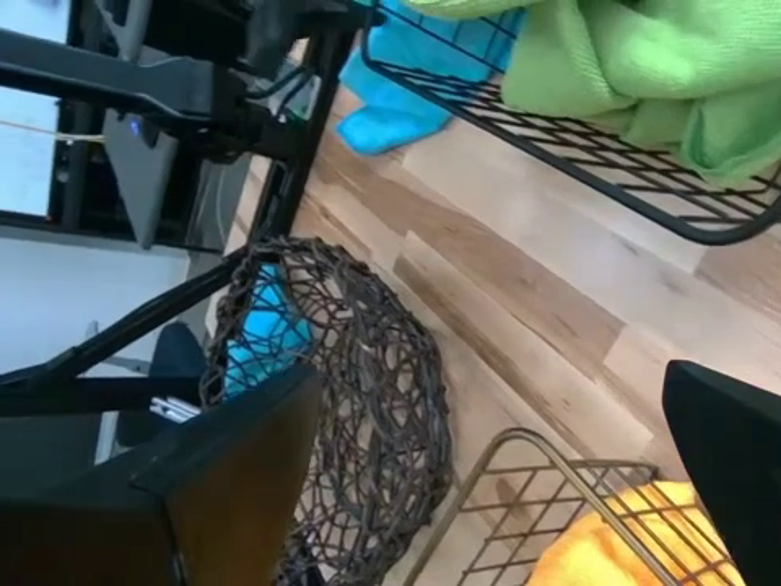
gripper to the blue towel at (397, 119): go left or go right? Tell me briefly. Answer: From what I can see, left.
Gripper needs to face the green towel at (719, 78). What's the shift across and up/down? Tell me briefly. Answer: Roughly 0.094 m to the right and 0.063 m up.
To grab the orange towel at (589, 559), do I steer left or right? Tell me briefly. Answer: My answer: right.
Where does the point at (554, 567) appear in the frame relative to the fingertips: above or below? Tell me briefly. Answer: In the frame, the point at (554, 567) is below the fingertips.
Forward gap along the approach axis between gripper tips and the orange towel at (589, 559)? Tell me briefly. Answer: Estimated 0.072 m.
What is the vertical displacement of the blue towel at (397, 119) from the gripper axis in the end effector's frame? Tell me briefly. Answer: I'd say 0.036 m up.
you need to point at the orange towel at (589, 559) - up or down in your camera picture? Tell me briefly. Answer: That's a move down.
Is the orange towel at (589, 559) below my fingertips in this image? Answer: Yes.
